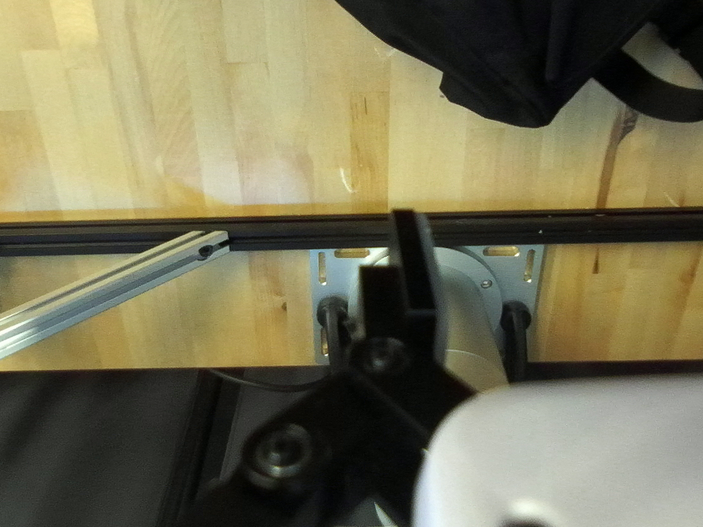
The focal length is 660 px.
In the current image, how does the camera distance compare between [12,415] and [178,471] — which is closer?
[178,471]

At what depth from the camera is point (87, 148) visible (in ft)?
1.600

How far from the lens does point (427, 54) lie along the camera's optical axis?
0.392 metres

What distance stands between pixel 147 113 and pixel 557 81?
28.2 centimetres

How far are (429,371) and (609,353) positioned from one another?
1.744ft

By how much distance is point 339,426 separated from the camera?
107 mm

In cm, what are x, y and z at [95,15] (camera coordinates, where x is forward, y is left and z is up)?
(43.6, 17.2, 16.7)

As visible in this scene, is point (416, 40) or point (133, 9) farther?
point (133, 9)

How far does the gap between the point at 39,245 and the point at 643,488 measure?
520 millimetres

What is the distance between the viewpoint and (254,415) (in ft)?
2.078

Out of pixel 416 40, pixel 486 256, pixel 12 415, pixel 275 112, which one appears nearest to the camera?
pixel 416 40

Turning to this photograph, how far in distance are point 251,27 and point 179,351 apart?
0.294 m

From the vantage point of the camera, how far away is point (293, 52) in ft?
1.478

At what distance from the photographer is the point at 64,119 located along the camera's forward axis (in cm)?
47.4

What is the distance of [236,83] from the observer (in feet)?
1.513

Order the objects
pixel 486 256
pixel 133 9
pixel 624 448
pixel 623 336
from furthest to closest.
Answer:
pixel 623 336 > pixel 486 256 > pixel 133 9 > pixel 624 448

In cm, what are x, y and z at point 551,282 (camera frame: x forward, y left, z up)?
(55.2, -16.5, -1.5)

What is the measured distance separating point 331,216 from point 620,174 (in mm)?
221

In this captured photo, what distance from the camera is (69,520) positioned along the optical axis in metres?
0.586

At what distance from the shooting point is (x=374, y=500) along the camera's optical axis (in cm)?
11.7

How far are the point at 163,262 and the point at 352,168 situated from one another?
154 millimetres

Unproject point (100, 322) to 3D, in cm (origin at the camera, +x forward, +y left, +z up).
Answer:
(57.4, 21.8, -5.1)

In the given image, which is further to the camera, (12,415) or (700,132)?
(12,415)
